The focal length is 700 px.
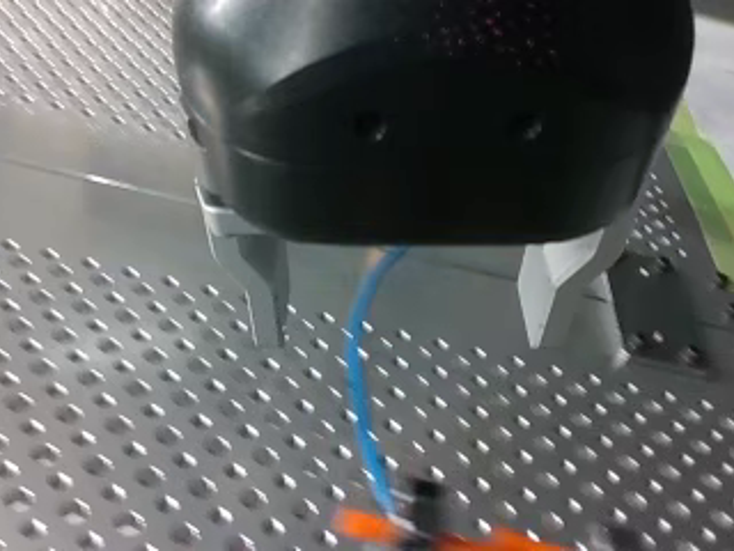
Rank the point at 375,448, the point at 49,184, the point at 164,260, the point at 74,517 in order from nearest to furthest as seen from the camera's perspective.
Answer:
the point at 74,517 < the point at 375,448 < the point at 164,260 < the point at 49,184

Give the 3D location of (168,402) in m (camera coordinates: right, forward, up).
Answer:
(-0.083, 0.290, -0.053)

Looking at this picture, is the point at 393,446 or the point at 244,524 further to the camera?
the point at 393,446

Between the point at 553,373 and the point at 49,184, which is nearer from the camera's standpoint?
the point at 553,373

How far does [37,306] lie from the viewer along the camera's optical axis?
0.315 m

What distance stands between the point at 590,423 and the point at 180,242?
22.8 centimetres

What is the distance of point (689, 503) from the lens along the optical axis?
0.307 metres

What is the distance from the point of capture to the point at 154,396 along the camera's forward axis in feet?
0.952

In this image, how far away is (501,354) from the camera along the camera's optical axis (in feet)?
1.167

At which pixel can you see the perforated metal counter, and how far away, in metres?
(35, 402), 0.276 metres

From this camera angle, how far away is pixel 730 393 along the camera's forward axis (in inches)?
14.55

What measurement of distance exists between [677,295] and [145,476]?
32.2 centimetres

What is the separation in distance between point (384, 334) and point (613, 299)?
0.145 meters

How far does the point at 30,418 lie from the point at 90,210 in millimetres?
141

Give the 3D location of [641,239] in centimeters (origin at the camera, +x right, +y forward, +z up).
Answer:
(18.3, 47.2, 2.4)

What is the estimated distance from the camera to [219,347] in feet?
1.047

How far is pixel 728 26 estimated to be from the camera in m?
0.947

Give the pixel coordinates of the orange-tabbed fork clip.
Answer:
[414,529]

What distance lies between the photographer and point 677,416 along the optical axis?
348 mm
